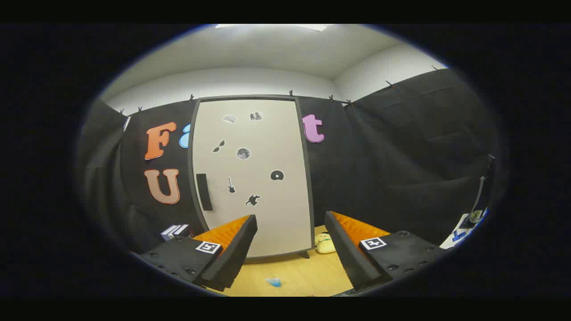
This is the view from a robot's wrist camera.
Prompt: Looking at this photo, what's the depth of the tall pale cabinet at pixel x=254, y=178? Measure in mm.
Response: 443 mm

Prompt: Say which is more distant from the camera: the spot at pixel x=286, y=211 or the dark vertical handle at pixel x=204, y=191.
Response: the spot at pixel x=286, y=211

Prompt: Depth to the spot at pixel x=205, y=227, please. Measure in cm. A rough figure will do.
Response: 38 cm

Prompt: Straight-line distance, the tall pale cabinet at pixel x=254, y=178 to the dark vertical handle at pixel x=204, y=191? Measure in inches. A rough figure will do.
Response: 6 in

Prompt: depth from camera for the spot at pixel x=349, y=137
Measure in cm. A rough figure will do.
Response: 133 cm

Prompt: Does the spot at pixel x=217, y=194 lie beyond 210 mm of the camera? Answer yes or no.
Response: yes

